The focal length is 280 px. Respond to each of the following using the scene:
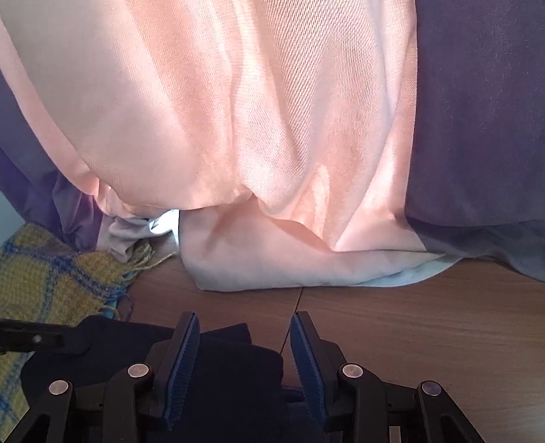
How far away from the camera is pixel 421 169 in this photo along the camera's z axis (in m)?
0.238

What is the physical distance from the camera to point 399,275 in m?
0.309

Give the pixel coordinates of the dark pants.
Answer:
[223, 383]

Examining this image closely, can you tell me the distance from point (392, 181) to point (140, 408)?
0.288 m

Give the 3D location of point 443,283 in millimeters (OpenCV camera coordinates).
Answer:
(216, 73, 290)

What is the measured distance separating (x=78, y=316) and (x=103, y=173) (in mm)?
313

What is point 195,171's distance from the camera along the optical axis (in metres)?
0.272

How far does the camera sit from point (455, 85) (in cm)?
16.7

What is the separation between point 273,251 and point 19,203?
1.971ft

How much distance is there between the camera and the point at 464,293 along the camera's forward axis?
10.65 inches

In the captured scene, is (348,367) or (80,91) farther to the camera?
(80,91)

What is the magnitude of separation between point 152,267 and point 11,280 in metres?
0.399

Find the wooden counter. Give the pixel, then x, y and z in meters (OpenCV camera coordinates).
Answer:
(443, 329), at (0.199, 0.118, 0.251)

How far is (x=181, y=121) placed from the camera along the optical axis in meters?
0.223

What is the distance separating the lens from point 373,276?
310 millimetres

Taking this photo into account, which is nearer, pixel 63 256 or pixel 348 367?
pixel 348 367

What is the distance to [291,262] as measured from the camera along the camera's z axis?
332mm

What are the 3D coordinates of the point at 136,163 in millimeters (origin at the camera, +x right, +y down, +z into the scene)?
(-122, -55, 224)
